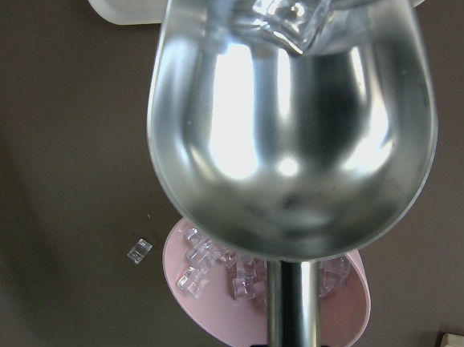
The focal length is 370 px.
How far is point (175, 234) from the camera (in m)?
0.349
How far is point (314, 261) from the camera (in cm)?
11.8
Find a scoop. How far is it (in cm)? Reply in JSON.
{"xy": [293, 133], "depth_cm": 14.0}
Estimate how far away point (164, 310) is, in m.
0.574
